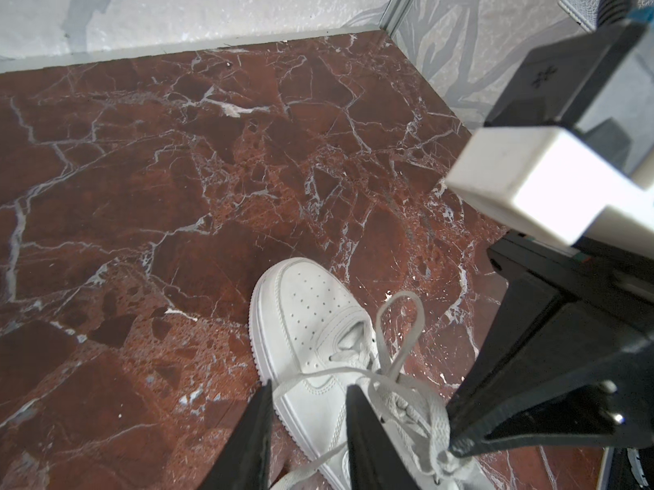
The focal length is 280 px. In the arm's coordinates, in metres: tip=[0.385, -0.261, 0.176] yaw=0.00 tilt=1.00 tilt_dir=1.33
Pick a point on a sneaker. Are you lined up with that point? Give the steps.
Sneaker: at (317, 344)
Spot straight below the gripper: (238, 403)
Error right in the picture ≈ 0.049 m
Error up in the picture ≈ 0.038 m
Picture right, in the arm's axes = (cos(yaw), sin(yaw)) = (cos(0.00), sin(0.00)) = (1.000, 0.000)
Picture up, in the arm's axes = (-sin(yaw), cos(yaw)) = (0.000, 1.000)
Move = error right × picture right + error up × picture up = 0.049 × (1.000, 0.000) + 0.038 × (0.000, 1.000) = (0.049, 0.038) m
Goal = tip + move = (0.385, -0.261) + (0.049, 0.038) = (0.434, -0.223) m
Length of the move = √(0.049² + 0.038²) = 0.062 m
Lined up (within 0.02 m)? 0.062 ≥ 0.02, so no
